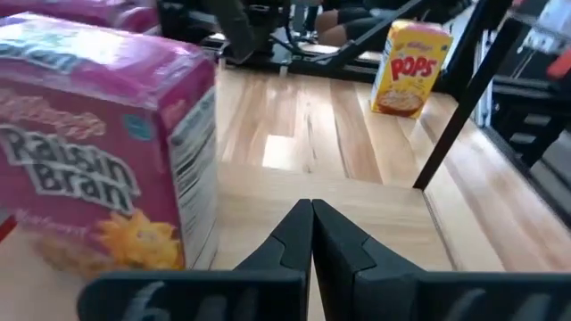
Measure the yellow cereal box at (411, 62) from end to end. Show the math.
True size ≈ 12.4 cm
Edge pixels: (397, 114), (424, 22)
Apparent size = √((424 - 397)² + (114 - 22)²) = 96 px
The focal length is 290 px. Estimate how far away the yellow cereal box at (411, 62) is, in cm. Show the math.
Depth = focal length · true size / apparent size = 290 · 12.4 / 96 = 37.5 cm
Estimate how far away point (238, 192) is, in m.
0.216
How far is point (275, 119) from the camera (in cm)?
38.9
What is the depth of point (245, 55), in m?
0.213
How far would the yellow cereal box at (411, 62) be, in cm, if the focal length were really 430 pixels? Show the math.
Depth = focal length · true size / apparent size = 430 · 12.4 / 96 = 55.5 cm
